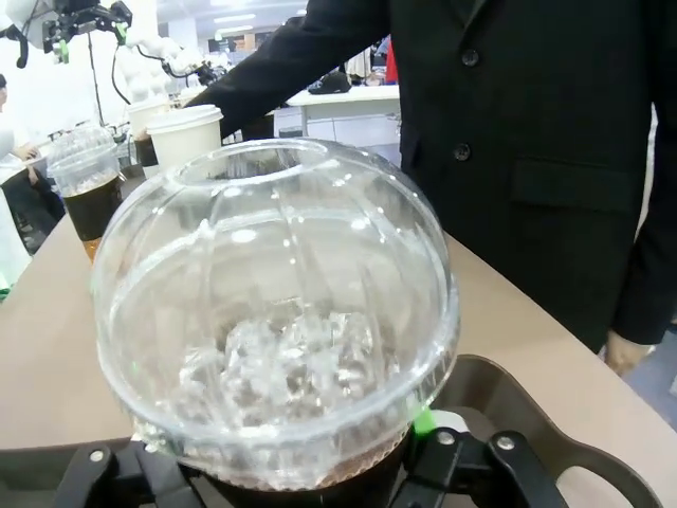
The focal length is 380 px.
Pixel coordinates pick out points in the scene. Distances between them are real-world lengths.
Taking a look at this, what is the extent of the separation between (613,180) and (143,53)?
2534 mm

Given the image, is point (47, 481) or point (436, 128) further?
point (436, 128)

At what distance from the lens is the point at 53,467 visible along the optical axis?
0.568ft

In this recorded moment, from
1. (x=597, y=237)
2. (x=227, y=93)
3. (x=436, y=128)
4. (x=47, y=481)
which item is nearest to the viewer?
(x=47, y=481)

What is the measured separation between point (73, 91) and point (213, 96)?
218.1cm

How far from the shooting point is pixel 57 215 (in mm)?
2255

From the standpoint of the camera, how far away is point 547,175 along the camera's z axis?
0.336 meters

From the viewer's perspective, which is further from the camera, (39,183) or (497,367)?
(39,183)

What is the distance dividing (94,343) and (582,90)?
509mm

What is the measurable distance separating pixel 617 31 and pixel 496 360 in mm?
307

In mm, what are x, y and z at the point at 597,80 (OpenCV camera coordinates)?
(232, -165, 262)

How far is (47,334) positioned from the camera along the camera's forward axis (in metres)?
0.316

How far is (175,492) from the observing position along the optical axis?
76 millimetres

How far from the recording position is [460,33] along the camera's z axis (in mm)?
333

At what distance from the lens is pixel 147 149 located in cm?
68.5

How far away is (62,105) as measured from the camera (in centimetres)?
180.2

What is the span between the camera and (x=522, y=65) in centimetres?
30.2

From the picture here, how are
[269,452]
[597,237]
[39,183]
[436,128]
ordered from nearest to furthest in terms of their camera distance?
[269,452] < [597,237] < [436,128] < [39,183]

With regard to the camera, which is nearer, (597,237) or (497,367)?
(497,367)

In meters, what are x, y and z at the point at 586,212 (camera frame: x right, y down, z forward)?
(0.250, -0.052, 0.331)

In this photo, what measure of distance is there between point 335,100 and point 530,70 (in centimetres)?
172.3

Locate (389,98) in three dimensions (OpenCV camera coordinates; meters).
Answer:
(0.267, -0.875, 1.898)

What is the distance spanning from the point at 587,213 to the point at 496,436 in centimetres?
32.6
